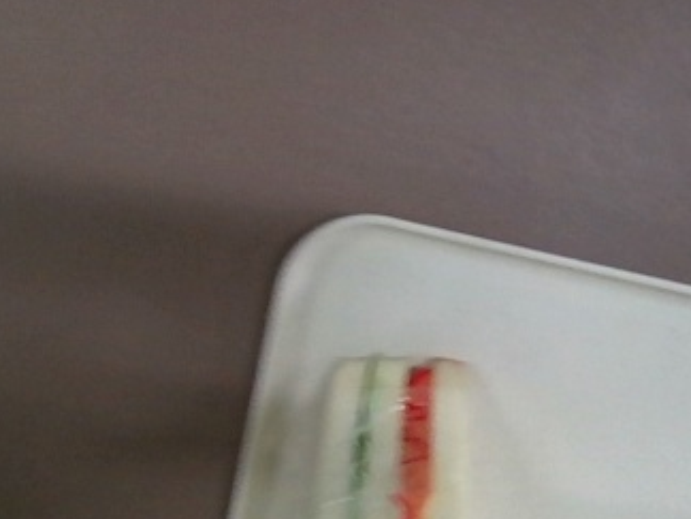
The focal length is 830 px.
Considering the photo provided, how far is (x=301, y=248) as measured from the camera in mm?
314

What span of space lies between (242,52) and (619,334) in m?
0.177

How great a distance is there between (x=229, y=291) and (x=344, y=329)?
4.7 centimetres

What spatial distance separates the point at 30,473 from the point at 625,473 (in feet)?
0.774

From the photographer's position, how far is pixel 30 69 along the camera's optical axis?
0.316 metres

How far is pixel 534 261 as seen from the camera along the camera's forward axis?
1.015ft

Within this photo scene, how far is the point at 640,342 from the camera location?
1.020ft

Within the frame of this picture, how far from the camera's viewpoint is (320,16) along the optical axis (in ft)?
1.007

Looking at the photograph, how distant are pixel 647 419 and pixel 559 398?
0.115ft

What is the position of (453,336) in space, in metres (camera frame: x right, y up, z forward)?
(0.041, -0.029, 0.313)

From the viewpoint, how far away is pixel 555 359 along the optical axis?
313 millimetres

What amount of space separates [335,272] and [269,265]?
2.6cm

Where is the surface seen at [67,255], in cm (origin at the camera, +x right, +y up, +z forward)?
(-10.7, 0.2, 32.3)

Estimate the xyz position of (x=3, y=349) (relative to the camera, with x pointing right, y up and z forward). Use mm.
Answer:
(-134, -35, 329)

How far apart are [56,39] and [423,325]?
17.5 cm

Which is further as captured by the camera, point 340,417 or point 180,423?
point 180,423

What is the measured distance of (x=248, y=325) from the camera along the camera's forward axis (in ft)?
1.056

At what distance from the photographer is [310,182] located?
31.4 cm

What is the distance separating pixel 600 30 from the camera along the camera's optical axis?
0.301 metres
